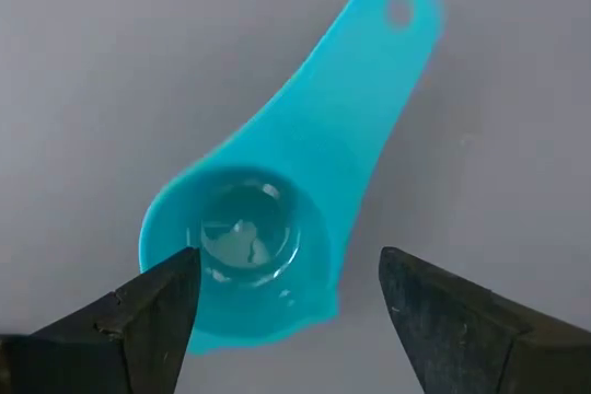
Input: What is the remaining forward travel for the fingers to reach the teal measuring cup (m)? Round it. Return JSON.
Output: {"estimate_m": 0.02}
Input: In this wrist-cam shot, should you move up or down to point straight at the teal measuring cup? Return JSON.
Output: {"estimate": "up"}
